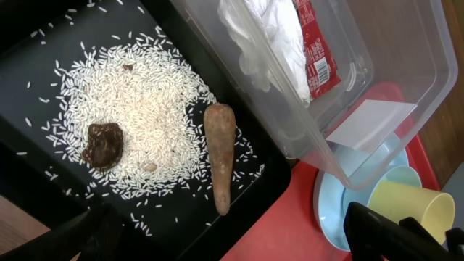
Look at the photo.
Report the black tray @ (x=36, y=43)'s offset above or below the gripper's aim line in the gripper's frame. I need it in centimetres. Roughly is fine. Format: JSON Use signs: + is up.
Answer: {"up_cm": 5}
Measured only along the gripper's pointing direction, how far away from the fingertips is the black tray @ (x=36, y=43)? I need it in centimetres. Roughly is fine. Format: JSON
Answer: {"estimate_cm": 13}
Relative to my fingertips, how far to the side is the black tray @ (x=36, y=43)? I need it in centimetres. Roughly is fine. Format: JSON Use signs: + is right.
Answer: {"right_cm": -16}
